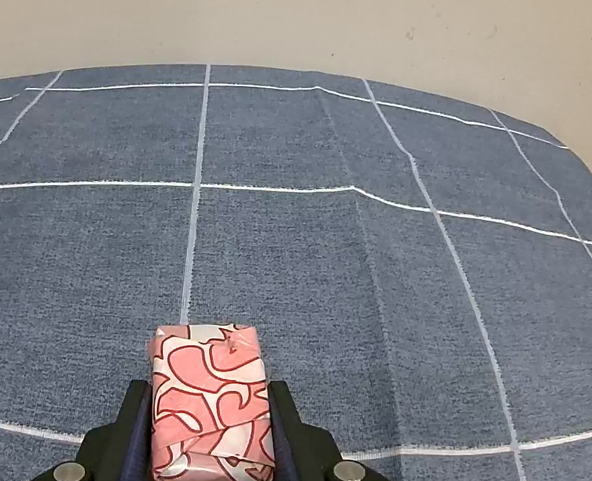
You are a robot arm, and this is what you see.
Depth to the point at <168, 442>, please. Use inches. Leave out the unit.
3.4

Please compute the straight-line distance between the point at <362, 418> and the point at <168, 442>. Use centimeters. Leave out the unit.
6.6

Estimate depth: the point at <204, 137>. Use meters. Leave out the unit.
0.228

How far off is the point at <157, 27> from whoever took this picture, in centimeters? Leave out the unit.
28.6

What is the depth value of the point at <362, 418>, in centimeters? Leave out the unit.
12.5

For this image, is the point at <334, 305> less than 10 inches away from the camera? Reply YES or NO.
YES

